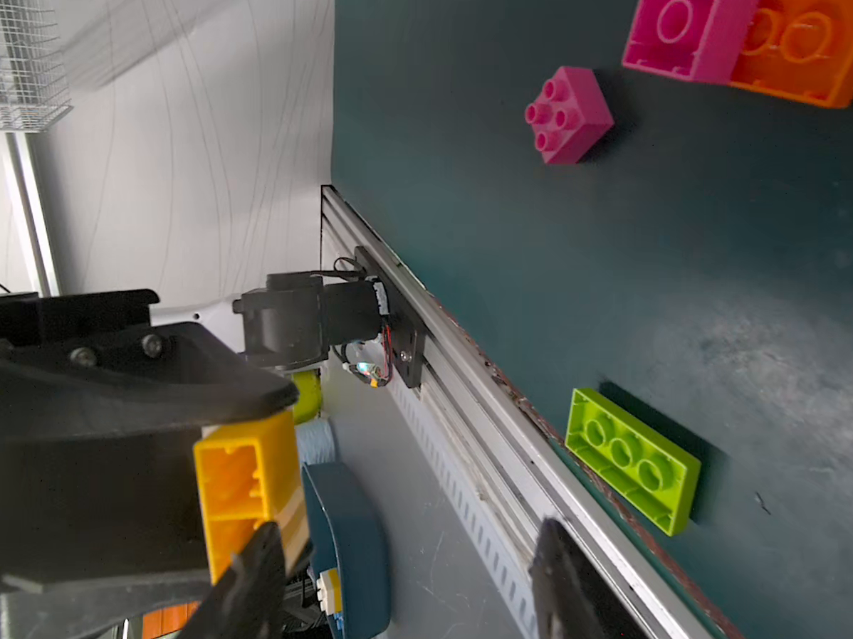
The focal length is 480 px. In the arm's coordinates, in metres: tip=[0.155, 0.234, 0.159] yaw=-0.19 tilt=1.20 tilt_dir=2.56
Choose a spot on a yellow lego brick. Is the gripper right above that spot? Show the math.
Yellow lego brick: at (245, 457)
Going straight down, the gripper lands at: (845, 430)
Offset right in the picture ≈ -0.025 m
Offset up in the picture ≈ 0.012 m, after correcting for the viewing angle (in raw pixels, the point is below the landing spot)
Picture right, in the arm's axes = (cos(yaw), sin(yaw)) = (cos(-0.19), sin(-0.19)) = (0.982, -0.189)
Picture up, in the arm's axes = (-sin(yaw), cos(yaw)) = (0.189, 0.982)
Move = offset right × picture right + offset up × picture up = -0.025 × (0.982, -0.189) + 0.012 × (0.189, 0.982) = (-0.022, 0.017) m
New position = tip + move = (0.155, 0.234) + (-0.022, 0.017) = (0.133, 0.251) m
Length of the move = √((-0.022)² + 0.017²) = 0.028 m
Lined up (within 0.02 m)? 0.028 ≥ 0.02, so no
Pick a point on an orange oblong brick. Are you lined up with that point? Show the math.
Orange oblong brick: at (824, 15)
Going straight down, the gripper lands at: (845, 430)
Offset right in the picture ≈ -0.006 m
Offset up in the picture ≈ 0.118 m
Picture right, in the arm's axes = (cos(yaw), sin(yaw)) = (cos(-0.19), sin(-0.19)) = (0.982, -0.189)
Picture up, in the arm's axes = (-sin(yaw), cos(yaw)) = (0.189, 0.982)
Move = offset right × picture right + offset up × picture up = -0.006 × (0.982, -0.189) + 0.118 × (0.189, 0.982) = (0.016, 0.117) m
New position = tip + move = (0.155, 0.234) + (0.016, 0.117) = (0.171, 0.351) m
Length of the move = √(0.016² + 0.117²) = 0.118 m
Lined up (within 0.02 m)? 0.118 ≥ 0.02, so no
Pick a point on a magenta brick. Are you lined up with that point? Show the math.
Magenta brick: at (695, 9)
Going straight down, the gripper lands at: (845, 430)
Offset right in the picture ≈ -0.035 m
Offset up in the picture ≈ 0.127 m
Picture right, in the arm's axes = (cos(yaw), sin(yaw)) = (cos(-0.19), sin(-0.19)) = (0.982, -0.189)
Picture up, in the arm's axes = (-sin(yaw), cos(yaw)) = (0.189, 0.982)
Move = offset right × picture right + offset up × picture up = -0.035 × (0.982, -0.189) + 0.127 × (0.189, 0.982) = (-0.010, 0.131) m
New position = tip + move = (0.155, 0.234) + (-0.010, 0.131) = (0.145, 0.365) m
Length of the move = √((-0.010)² + 0.131²) = 0.131 m
Lined up (within 0.02 m)? 0.131 ≥ 0.02, so no
